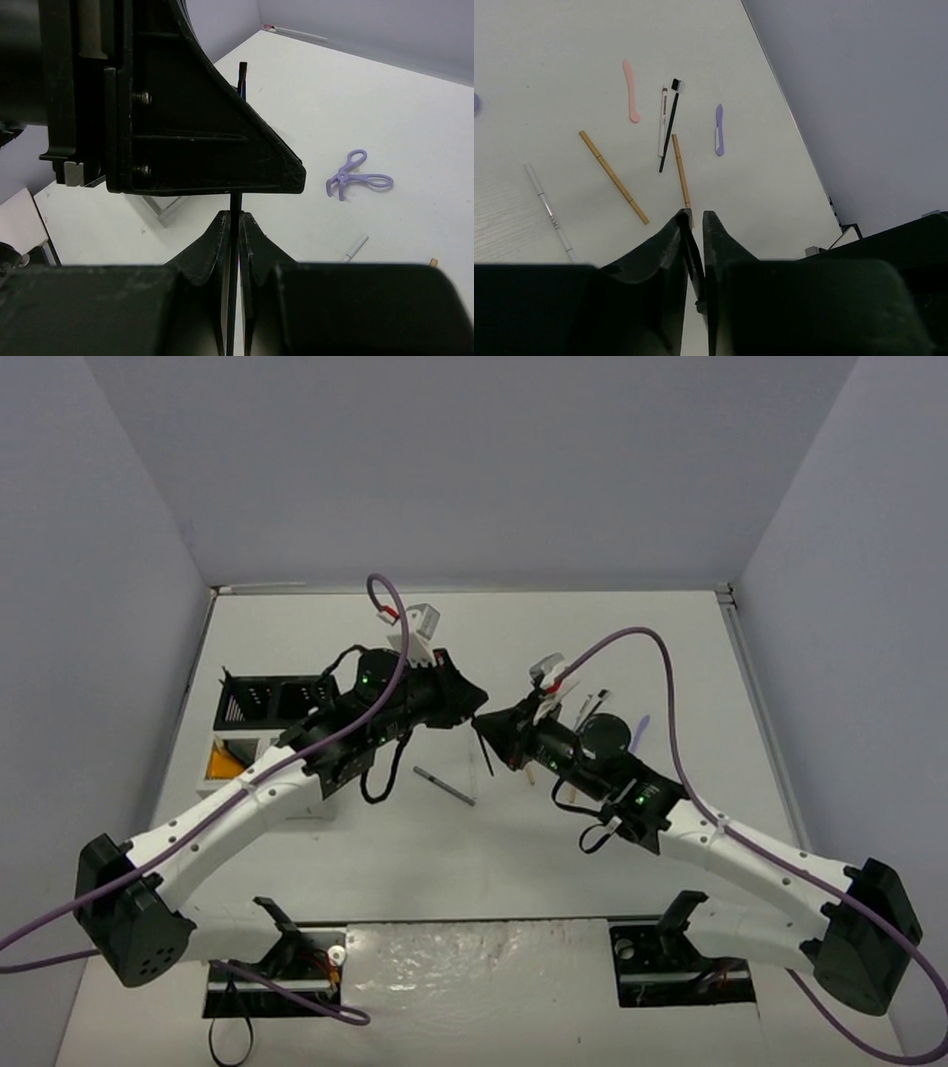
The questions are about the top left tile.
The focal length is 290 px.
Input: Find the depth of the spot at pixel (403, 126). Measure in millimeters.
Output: Approx. 471 mm
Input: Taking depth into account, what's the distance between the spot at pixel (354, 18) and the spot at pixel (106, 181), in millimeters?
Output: Approx. 670 mm
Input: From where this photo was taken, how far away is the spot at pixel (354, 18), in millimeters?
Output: Approx. 610 mm
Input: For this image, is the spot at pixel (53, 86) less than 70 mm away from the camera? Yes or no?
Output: No
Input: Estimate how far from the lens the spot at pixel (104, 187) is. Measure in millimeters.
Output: Approx. 573 mm
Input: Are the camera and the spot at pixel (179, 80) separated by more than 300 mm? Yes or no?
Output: No
